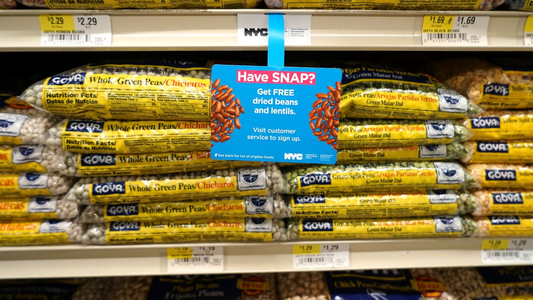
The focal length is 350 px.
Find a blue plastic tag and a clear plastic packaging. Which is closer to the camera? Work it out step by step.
Blue plastic tag: pixel (275, 109), depth ≈ 30.4 cm
Clear plastic packaging: pixel (178, 186), depth ≈ 37.3 cm
Depths: 30.4 < 37.3
Closer: blue plastic tag
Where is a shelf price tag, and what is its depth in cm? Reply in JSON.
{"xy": [75, 30], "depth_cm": 32.4}
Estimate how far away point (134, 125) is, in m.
0.36
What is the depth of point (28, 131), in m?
0.36
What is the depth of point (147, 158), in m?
0.37
